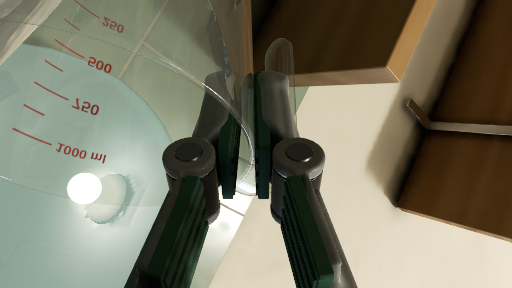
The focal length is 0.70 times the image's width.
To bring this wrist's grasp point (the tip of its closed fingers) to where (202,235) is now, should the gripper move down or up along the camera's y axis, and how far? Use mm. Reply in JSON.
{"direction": "down", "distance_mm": 36}

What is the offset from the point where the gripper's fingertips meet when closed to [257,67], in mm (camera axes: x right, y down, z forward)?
(5, -68, 235)

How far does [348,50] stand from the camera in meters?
0.274

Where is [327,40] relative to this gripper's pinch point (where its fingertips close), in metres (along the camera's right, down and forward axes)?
(0.063, -0.076, 0.166)

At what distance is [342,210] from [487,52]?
370 mm

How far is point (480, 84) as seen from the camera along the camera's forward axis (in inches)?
23.18

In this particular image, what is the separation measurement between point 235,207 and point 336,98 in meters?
0.205

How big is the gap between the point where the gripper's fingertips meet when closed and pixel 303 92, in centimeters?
33.6

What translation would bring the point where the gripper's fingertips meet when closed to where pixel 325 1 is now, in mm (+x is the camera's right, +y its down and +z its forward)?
(68, -122, 201)

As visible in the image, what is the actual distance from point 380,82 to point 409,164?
39.6 cm

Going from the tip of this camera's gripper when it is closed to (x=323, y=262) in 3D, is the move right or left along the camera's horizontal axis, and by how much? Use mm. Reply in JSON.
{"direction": "right", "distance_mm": 18}

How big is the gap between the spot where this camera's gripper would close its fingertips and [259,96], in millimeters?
13

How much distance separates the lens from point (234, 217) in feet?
1.387

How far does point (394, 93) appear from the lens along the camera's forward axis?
1.858 feet

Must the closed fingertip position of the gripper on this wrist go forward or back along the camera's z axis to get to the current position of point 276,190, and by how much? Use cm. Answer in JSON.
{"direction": "back", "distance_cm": 2.9}

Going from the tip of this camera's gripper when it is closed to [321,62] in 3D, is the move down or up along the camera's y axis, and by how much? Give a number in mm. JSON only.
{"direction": "up", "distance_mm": 56}

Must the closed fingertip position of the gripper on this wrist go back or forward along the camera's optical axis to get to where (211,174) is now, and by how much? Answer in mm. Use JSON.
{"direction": "back", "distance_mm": 33}

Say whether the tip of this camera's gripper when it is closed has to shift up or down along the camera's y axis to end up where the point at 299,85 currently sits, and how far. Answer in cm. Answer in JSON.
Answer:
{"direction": "up", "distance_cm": 4.3}

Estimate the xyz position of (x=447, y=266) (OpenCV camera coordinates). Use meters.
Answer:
(0.376, 0.240, 0.714)

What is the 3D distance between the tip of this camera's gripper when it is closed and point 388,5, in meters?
0.188
